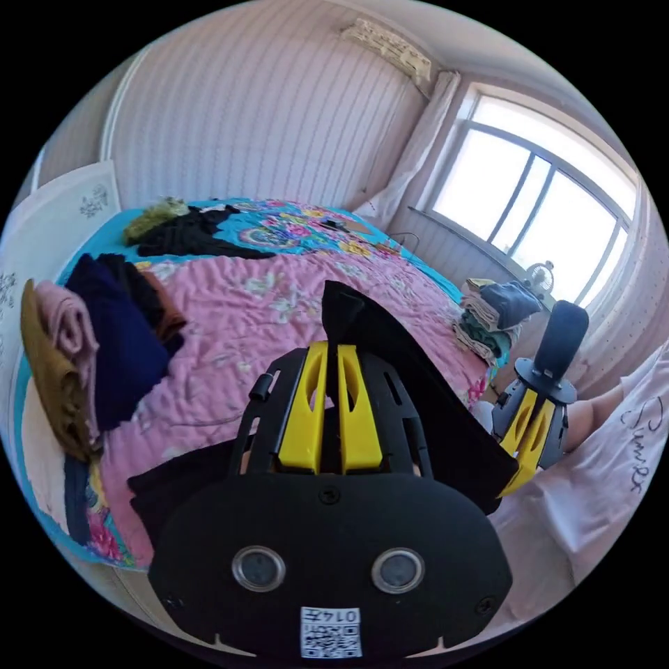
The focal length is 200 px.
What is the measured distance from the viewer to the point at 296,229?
114.2 centimetres

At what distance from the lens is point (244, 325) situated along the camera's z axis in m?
0.51

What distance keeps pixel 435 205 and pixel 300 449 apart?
2781 millimetres

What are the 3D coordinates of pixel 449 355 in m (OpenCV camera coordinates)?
(0.449, 0.058, 0.716)

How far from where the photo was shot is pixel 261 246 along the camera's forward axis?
0.86 metres

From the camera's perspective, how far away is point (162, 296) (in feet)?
1.23

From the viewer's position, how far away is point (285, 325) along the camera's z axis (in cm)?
56.2

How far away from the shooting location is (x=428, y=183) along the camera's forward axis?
1710mm

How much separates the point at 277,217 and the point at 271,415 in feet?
5.03

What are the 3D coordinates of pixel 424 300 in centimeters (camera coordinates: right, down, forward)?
(46.5, -22.2, 99.3)

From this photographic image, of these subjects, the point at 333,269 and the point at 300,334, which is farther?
the point at 333,269

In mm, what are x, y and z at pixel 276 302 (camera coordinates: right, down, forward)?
(-200, -127, 614)

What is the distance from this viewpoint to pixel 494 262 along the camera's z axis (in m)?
1.49

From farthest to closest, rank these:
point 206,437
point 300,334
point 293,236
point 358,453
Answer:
point 293,236 > point 300,334 > point 206,437 > point 358,453

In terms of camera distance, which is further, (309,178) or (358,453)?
(309,178)

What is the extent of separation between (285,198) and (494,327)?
83.29 inches

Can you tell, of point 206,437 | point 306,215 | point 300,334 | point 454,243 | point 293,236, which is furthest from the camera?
point 454,243

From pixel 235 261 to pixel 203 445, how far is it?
2.264ft

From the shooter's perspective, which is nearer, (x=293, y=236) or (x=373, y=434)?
(x=373, y=434)

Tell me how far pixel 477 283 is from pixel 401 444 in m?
1.10

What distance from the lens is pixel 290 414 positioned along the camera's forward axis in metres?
0.07

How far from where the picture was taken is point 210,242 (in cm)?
75.1

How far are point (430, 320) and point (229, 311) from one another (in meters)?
0.82
